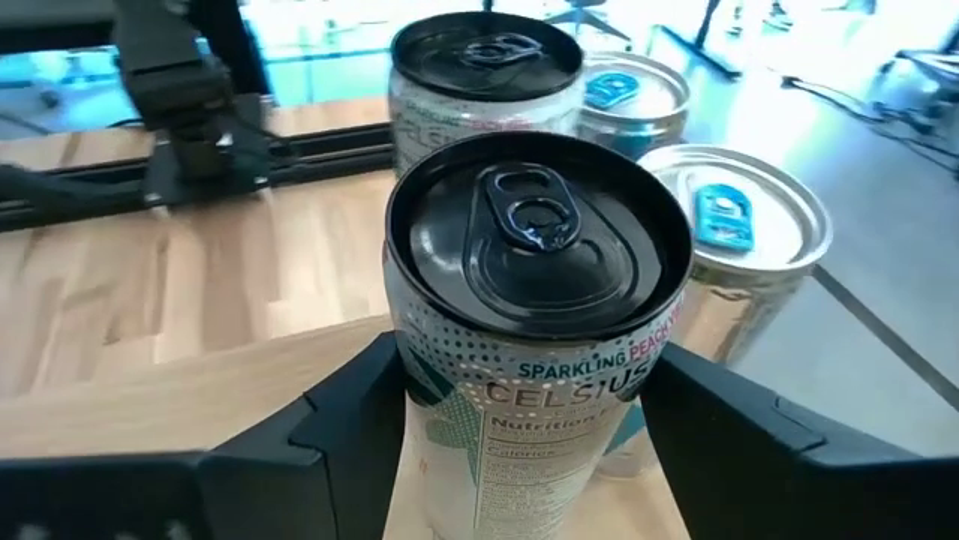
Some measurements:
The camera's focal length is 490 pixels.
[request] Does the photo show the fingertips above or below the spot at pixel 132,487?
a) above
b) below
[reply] a
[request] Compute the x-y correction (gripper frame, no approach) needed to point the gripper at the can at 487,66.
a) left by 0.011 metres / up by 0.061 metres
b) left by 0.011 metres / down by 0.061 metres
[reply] a
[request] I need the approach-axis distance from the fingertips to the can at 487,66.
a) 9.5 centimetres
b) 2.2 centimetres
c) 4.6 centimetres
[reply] c
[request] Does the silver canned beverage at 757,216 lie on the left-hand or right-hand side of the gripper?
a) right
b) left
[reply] a
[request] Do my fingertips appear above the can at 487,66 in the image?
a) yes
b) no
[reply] b
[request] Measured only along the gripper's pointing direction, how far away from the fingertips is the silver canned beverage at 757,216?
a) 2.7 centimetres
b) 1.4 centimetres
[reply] a
